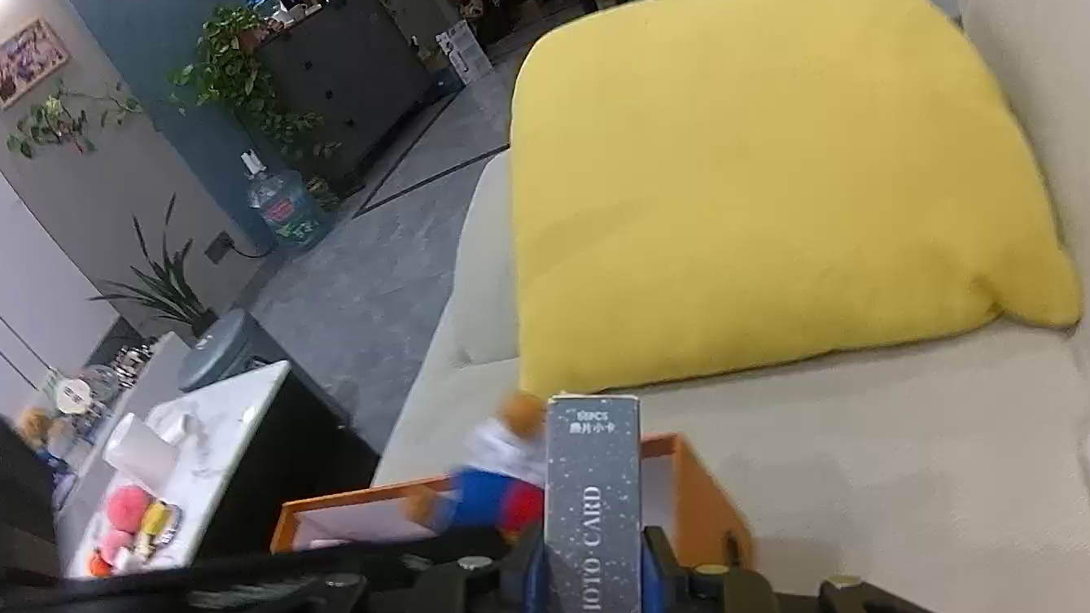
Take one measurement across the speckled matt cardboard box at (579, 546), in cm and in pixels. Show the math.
Real span: about 1.9 cm
Opposite edges: (547, 546), (640, 546)
Apparent span = 640 - 547 = 93 px
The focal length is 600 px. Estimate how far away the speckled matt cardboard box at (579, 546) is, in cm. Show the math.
Distance = focal length * real span / apparent span = 600 * 1.9 / 93 = 12.3 cm
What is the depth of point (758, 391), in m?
0.398
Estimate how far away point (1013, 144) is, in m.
0.299
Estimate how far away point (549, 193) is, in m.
0.452
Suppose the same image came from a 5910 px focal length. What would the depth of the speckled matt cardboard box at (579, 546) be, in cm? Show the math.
Distance = focal length * real span / apparent span = 5910 * 1.9 / 93 = 120.7 cm
